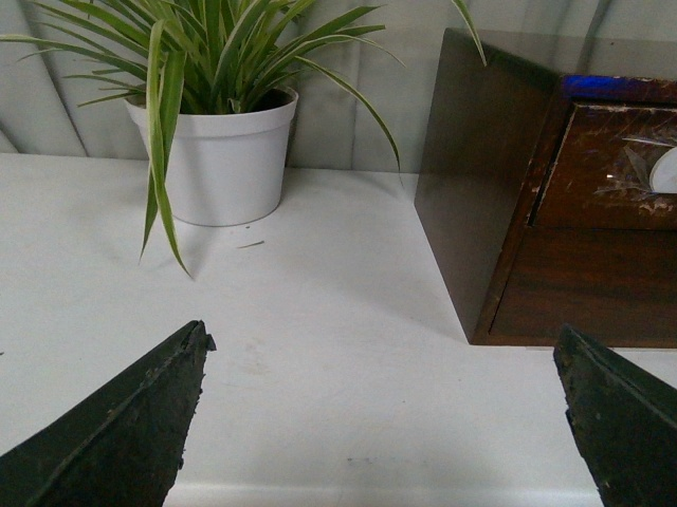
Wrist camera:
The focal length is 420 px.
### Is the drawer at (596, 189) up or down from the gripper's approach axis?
Down.

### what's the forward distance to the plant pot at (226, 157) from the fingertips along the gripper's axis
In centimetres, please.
About 33.7 centimetres.

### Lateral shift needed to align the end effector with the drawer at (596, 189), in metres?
Right: 0.150 metres.

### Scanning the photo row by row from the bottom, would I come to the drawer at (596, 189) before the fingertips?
No.

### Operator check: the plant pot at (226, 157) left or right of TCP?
Left.

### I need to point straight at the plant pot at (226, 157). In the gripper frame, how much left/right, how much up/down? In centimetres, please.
Left: 12.1 centimetres, down: 5.6 centimetres.

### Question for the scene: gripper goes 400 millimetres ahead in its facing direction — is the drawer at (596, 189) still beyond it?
No.

